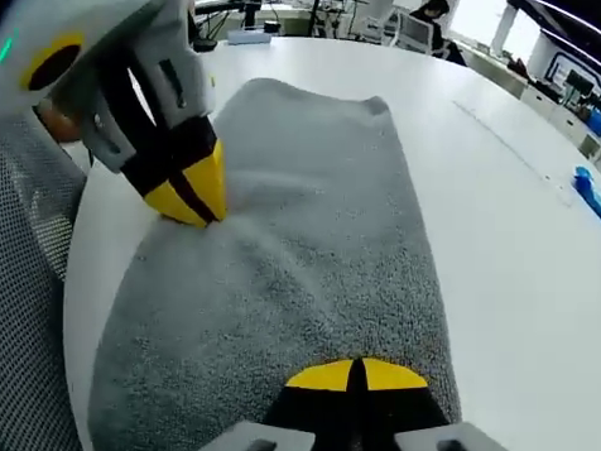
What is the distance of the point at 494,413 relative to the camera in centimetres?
9.2

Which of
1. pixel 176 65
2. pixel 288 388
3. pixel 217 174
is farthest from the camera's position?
pixel 217 174

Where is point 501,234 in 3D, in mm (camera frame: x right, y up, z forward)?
(175, -5, 186)

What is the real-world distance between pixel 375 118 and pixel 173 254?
0.241 metres

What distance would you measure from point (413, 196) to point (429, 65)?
2.325 feet

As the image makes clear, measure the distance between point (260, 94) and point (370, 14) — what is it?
465.0 centimetres

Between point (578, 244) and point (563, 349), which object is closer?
point (563, 349)

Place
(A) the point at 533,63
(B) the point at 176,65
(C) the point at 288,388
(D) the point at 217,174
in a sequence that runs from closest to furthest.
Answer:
(C) the point at 288,388 < (B) the point at 176,65 < (D) the point at 217,174 < (A) the point at 533,63

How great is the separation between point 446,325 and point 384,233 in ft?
0.219

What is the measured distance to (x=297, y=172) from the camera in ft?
0.640

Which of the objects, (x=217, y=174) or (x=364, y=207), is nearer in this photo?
(x=217, y=174)

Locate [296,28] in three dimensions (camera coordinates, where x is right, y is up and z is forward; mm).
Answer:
(-128, 1730, 1886)

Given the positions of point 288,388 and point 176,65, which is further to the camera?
point 176,65

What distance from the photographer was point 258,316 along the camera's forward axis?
123mm

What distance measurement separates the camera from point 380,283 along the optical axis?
0.136m

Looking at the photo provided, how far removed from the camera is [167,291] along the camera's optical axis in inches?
5.14

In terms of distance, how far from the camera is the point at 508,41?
3411 millimetres

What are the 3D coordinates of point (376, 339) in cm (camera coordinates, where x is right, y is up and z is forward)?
(3.5, -5.5, 11.6)

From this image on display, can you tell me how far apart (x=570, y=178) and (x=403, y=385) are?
558mm

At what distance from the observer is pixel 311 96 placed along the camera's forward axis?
0.291 m

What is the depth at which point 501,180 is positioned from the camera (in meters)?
0.246

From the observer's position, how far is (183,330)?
117 millimetres

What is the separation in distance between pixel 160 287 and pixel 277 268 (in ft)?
0.223
